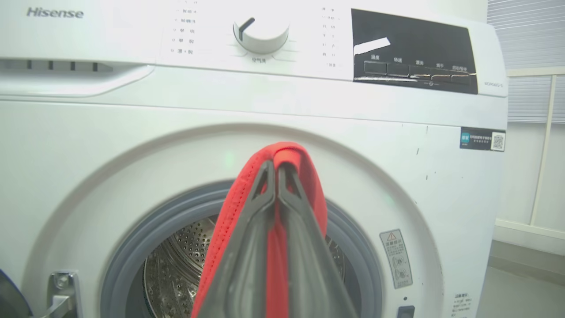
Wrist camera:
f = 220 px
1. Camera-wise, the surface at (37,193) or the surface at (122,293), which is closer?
the surface at (37,193)
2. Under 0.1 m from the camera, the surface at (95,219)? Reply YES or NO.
NO
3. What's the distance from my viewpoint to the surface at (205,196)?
0.237 m
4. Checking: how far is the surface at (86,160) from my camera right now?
0.206 m
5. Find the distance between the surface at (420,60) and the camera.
0.242 m
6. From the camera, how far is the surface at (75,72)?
0.207 m
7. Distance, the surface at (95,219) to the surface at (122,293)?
0.092 m
